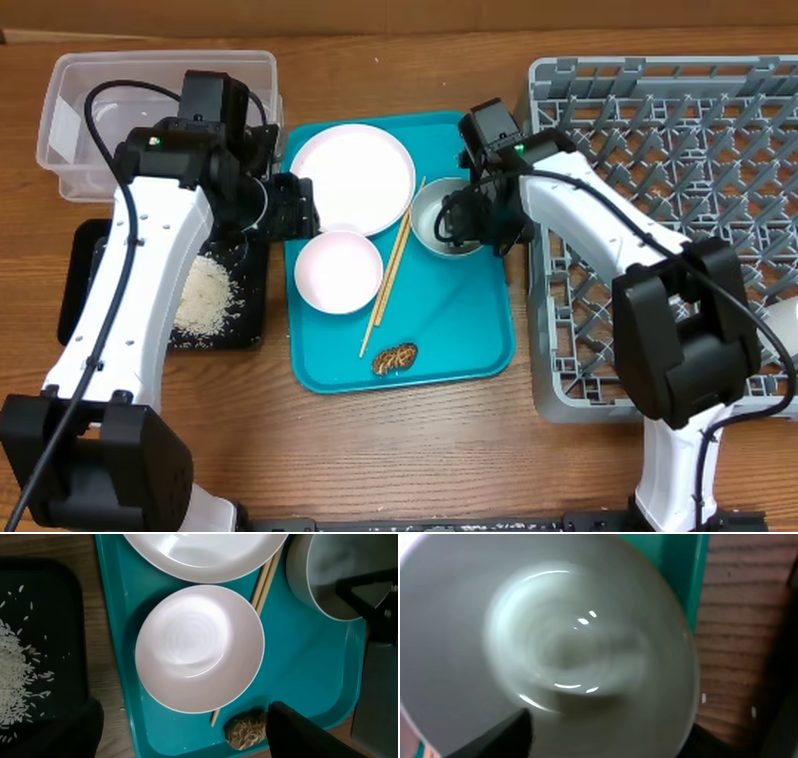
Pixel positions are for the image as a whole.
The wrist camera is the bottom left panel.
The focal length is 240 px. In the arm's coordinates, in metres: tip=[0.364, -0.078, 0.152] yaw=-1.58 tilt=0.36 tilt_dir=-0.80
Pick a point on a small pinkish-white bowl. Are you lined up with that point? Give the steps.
Small pinkish-white bowl: pixel (199, 647)
Going straight down, the gripper lands at: (147, 633)
Gap right in the image ≈ 0.054 m
Gap up in the image ≈ -0.022 m
Image right, in the arm's axes = (cos(yaw), sin(yaw)) = (cos(-1.58), sin(-1.58)) = (-0.009, -1.000)
Image up, in the arm's axes = (-sin(yaw), cos(yaw)) = (1.000, -0.009)
Move = gap right · image right + gap up · image up = 0.054 · (-0.009, -1.000) + (-0.022) · (1.000, -0.009) = (-0.022, -0.054) m
Goal = tip + move = (0.364, -0.078) + (-0.022, -0.054) = (0.342, -0.132) m
Length of the move = √((-0.022)² + (-0.054)²) = 0.058 m
Lined up (within 0.02 m)? 0.058 ≥ 0.02, so no
